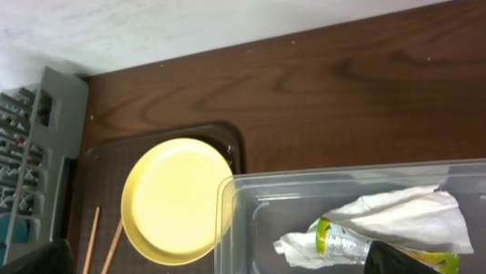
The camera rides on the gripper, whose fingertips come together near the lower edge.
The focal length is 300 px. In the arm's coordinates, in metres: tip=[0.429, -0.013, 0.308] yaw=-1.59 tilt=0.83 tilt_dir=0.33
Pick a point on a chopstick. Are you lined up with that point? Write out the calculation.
Chopstick: pixel (96, 217)
Going straight down, the gripper lands at: (302, 263)
Offset right in the image ≈ -0.325 m
Offset up in the image ≈ 0.069 m
Image right, in the arm's axes = (cos(yaw), sin(yaw)) = (cos(-1.59), sin(-1.59)) = (-0.019, -1.000)
Image up, in the arm's axes = (-sin(yaw), cos(yaw)) = (1.000, -0.019)
Move = offset right * image right + offset up * image up = -0.325 * (-0.019, -1.000) + 0.069 * (1.000, -0.019) = (0.075, 0.324) m
Target = tip + move = (0.429, -0.013) + (0.075, 0.324) = (0.504, 0.311) m
Length of the move = sqrt(0.075^2 + 0.324^2) = 0.333 m
Lined up (within 0.02 m)? 0.333 >= 0.02, so no
